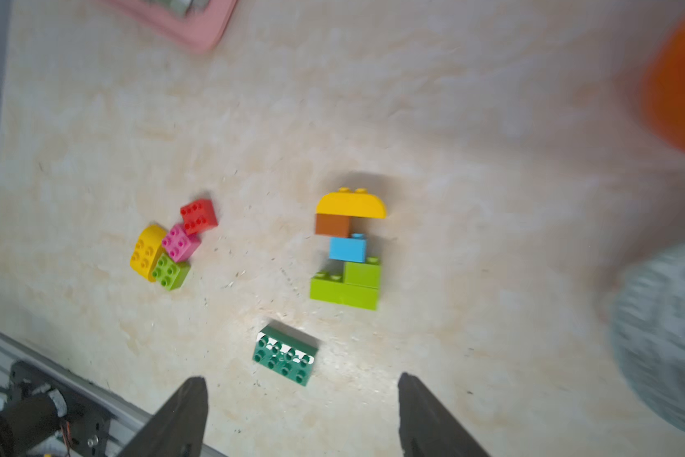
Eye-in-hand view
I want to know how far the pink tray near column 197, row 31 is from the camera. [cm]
~33.1 cm
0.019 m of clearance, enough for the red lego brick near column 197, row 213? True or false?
false
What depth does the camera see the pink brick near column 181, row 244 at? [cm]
~32.9 cm
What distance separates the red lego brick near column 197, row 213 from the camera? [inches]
~12.7 in
